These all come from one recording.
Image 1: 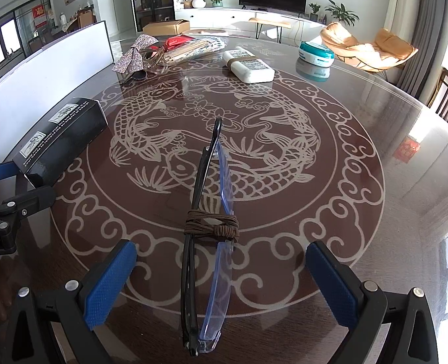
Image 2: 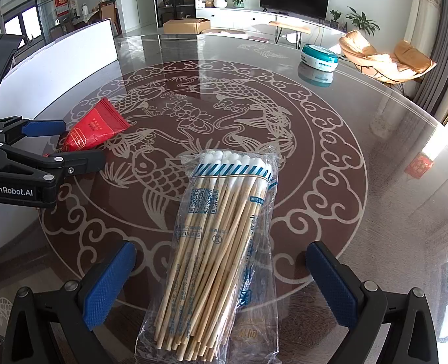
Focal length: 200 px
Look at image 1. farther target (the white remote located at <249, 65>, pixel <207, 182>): the white remote located at <249, 65>
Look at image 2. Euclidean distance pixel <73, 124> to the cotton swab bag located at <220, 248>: 24.2 cm
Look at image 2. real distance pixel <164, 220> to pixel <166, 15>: 382.4 cm
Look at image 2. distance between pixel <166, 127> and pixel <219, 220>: 12.2 cm
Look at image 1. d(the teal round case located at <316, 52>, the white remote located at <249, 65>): 17.1 cm
